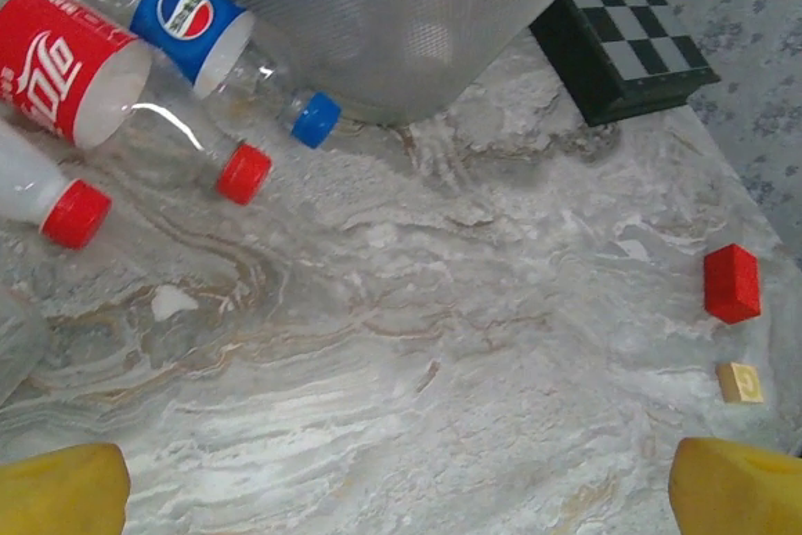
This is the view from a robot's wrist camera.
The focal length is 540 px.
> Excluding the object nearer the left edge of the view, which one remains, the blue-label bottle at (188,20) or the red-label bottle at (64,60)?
The blue-label bottle.
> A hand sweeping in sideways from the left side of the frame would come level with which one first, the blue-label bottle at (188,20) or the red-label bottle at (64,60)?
The red-label bottle.
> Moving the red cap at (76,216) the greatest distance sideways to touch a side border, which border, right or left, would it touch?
Right.
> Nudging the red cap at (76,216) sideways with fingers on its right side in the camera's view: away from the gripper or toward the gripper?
Away from the gripper.
